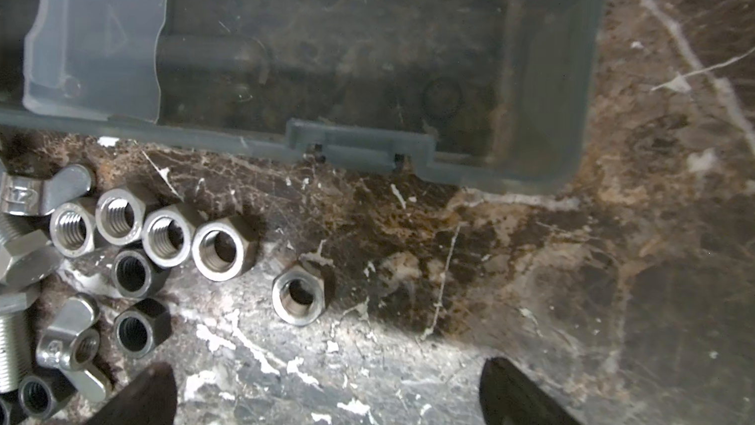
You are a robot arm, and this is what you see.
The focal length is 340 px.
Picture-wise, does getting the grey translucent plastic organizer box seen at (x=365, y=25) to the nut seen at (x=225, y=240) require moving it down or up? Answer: down
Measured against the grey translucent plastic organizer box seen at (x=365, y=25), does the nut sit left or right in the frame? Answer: left
